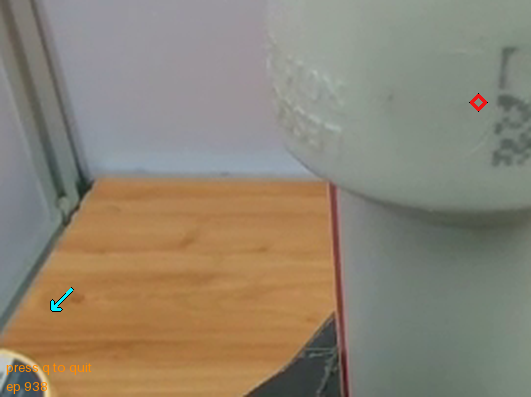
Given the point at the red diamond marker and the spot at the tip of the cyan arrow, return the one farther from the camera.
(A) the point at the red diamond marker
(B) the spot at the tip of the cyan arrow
B
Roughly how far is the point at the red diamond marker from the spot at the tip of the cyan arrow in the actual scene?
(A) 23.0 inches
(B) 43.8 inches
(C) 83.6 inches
A
